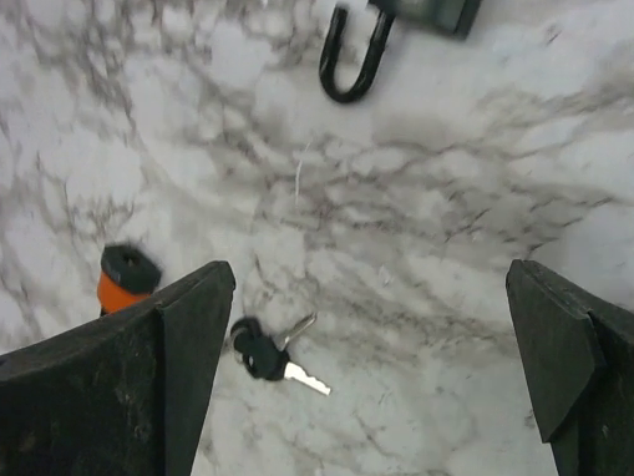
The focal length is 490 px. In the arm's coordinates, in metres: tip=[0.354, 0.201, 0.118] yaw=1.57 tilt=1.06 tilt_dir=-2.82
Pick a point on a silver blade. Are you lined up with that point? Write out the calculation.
Silver blade: pixel (294, 371)
Spot straight below the gripper: (477, 263)
Error right in the picture ≈ -0.113 m
Error up in the picture ≈ -0.064 m
Picture right, in the arm's axes = (cos(yaw), sin(yaw)) = (cos(1.57), sin(1.57)) = (0.001, 1.000)
Picture up, in the arm's axes = (-sin(yaw), cos(yaw)) = (-1.000, 0.001)
Move = error right * picture right + error up * picture up = -0.113 * (0.001, 1.000) + (-0.064) * (-1.000, 0.001) = (0.064, -0.113) m
Target = tip + move = (0.354, 0.201) + (0.064, -0.113) = (0.418, 0.088) m
Distance to move = sqrt(0.064^2 + (-0.113)^2) = 0.130 m
Lined up (within 0.02 m)? 0.130 >= 0.02, so no
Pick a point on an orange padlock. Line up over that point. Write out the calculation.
Orange padlock: pixel (131, 276)
Spot straight below the gripper: (477, 263)
Error right in the picture ≈ -0.237 m
Error up in the picture ≈ -0.009 m
Picture right, in the arm's axes = (cos(yaw), sin(yaw)) = (cos(1.57), sin(1.57)) = (0.001, 1.000)
Picture up, in the arm's axes = (-sin(yaw), cos(yaw)) = (-1.000, 0.001)
Move = error right * picture right + error up * picture up = -0.237 * (0.001, 1.000) + (-0.009) * (-1.000, 0.001) = (0.009, -0.237) m
Target = tip + move = (0.354, 0.201) + (0.009, -0.237) = (0.363, -0.036) m
Distance to move = sqrt(0.009^2 + (-0.237)^2) = 0.237 m
Lined up before moving (within 0.02 m)? 0.237 >= 0.02, so no
